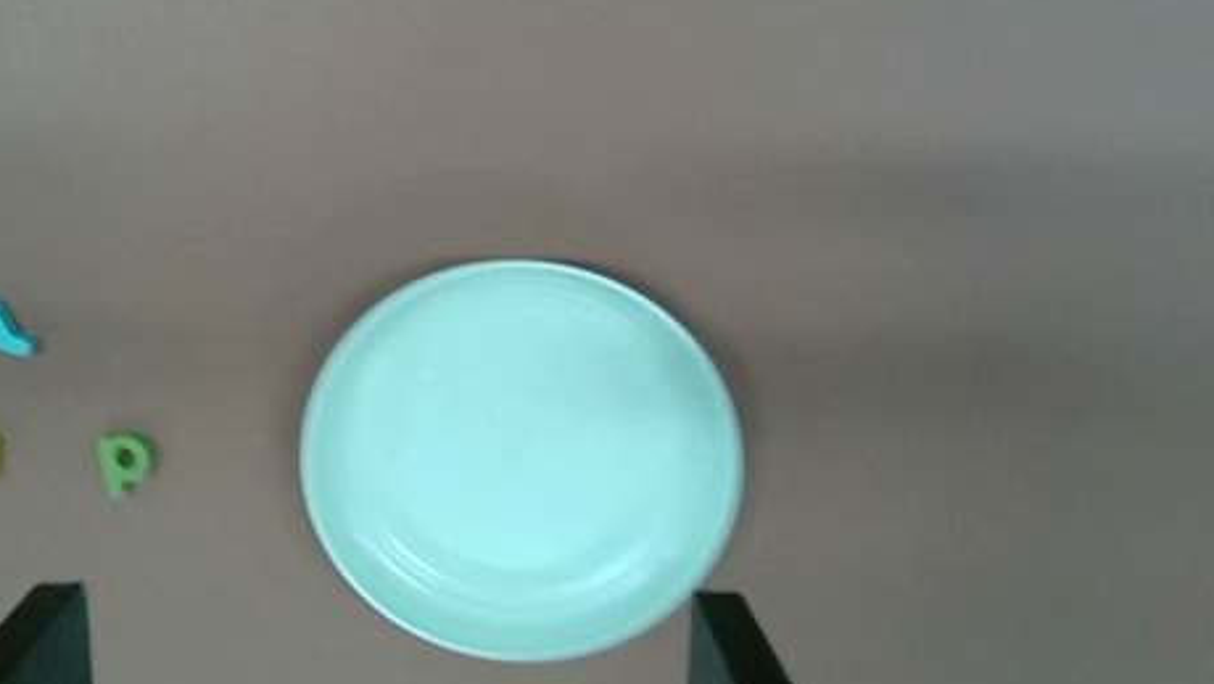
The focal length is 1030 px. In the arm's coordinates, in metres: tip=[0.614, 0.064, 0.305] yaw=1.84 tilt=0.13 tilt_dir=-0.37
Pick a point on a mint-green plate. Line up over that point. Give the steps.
Mint-green plate: at (521, 455)
Going straight down, the gripper lands at: (485, 226)
Error right in the picture ~ 0.017 m
Error up in the picture ~ -0.109 m
Picture right, in the arm's axes = (cos(yaw), sin(yaw)) = (cos(1.84), sin(1.84)) = (-0.266, 0.964)
Picture up, in the arm's axes = (-sin(yaw), cos(yaw)) = (-0.964, -0.266)
Move = error right * picture right + error up * picture up = 0.017 * (-0.266, 0.964) + (-0.109) * (-0.964, -0.266) = (0.101, 0.045) m
Target = tip + move = (0.614, 0.064) + (0.101, 0.045) = (0.715, 0.109) m
Distance to move = sqrt(0.101**2 + 0.045**2) = 0.111 m
Already lined up (within 0.02 m)? 0.111 >= 0.02, so no
